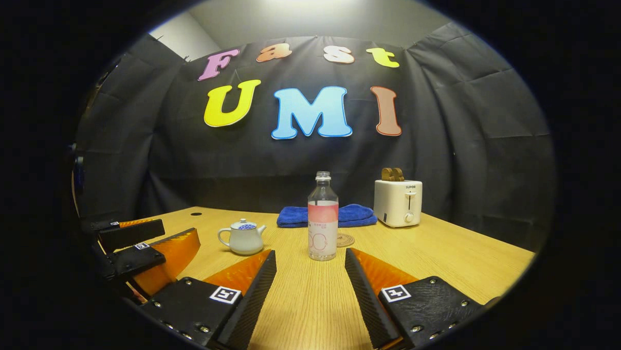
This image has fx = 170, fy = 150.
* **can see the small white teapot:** true
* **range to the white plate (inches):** not in this picture
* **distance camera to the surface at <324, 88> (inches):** 28
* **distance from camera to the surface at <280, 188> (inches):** 27
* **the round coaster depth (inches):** 15
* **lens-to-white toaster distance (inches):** 17
